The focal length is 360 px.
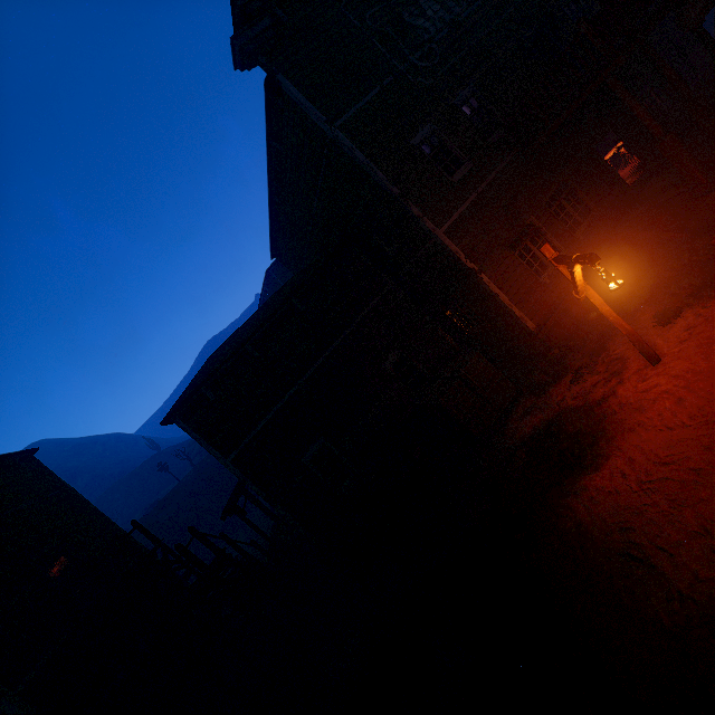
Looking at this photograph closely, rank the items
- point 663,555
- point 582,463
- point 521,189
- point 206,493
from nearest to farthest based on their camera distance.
1. point 663,555
2. point 582,463
3. point 521,189
4. point 206,493

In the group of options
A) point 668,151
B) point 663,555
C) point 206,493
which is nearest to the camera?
point 663,555

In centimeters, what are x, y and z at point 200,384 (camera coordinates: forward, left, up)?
(1053, 462, -81)

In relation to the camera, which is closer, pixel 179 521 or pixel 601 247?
pixel 601 247

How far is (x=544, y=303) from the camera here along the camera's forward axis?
410 inches

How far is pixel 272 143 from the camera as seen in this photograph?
11.7 meters

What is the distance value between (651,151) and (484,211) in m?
7.18

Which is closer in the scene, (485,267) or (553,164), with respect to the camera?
(485,267)

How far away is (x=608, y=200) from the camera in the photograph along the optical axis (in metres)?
11.4

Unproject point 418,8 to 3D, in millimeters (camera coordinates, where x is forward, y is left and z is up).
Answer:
(10742, -1830, 10490)

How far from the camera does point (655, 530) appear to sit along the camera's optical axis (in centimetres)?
507

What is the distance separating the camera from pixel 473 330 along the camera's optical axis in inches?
483

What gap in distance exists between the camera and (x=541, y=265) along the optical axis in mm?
14805

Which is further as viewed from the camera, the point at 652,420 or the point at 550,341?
the point at 550,341

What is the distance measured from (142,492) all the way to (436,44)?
65.9 m

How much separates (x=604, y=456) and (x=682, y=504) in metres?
1.65

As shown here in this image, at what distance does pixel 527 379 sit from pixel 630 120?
990 cm

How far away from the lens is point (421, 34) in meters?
10.6

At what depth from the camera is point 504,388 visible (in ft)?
35.0

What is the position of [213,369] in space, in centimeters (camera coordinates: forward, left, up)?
(1076, 432, -35)

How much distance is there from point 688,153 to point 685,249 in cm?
230

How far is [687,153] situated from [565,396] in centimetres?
641

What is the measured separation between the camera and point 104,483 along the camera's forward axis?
210ft
